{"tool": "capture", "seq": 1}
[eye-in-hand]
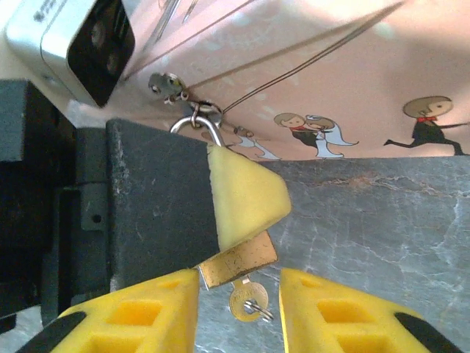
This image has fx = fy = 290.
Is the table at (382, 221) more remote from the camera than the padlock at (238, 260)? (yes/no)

Yes.

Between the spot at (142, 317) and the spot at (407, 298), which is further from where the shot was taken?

The spot at (407, 298).

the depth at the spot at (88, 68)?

110 millimeters.

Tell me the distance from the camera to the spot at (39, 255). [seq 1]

88 millimeters.

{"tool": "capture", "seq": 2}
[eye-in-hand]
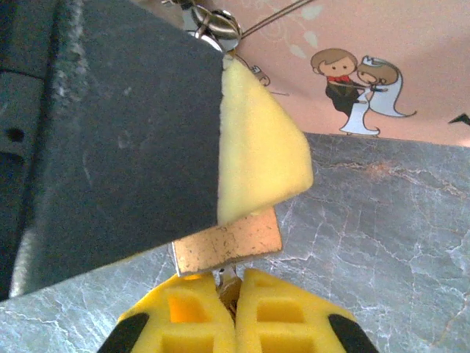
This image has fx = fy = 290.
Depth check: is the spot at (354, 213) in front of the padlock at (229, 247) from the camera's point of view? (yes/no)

No.

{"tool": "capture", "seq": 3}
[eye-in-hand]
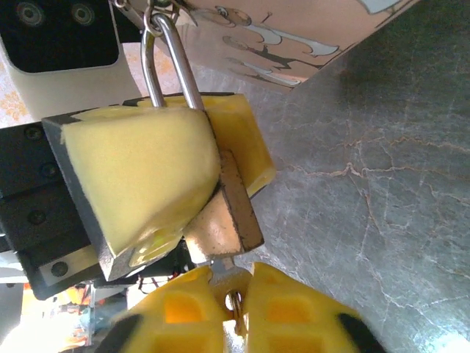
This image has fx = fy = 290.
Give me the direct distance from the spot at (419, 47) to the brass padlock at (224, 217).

143 millimeters.

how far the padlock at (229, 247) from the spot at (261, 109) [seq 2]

36 millimeters.

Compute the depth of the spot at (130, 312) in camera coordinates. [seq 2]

65 millimeters.

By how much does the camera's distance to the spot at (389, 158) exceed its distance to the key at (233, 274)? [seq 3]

71 millimeters.

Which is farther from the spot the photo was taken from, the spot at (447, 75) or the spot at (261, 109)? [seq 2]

The spot at (447, 75).

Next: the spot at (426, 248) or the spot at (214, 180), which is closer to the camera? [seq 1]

The spot at (214, 180).

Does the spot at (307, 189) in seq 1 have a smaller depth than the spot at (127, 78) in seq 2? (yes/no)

No.

